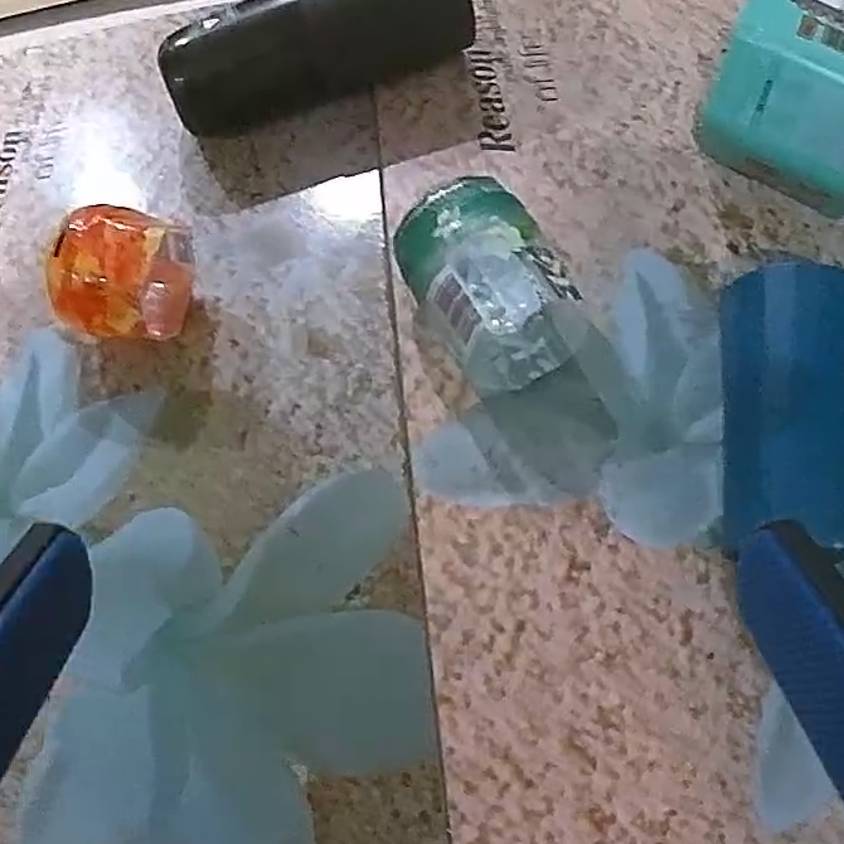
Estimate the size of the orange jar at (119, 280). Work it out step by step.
Physical span ~ 6.2 cm
Edges: (119, 205), (119, 340)
Span in the image = 340 - 205 = 135 px
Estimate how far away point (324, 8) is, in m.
0.387
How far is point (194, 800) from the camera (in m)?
0.257
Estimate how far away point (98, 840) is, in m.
0.246
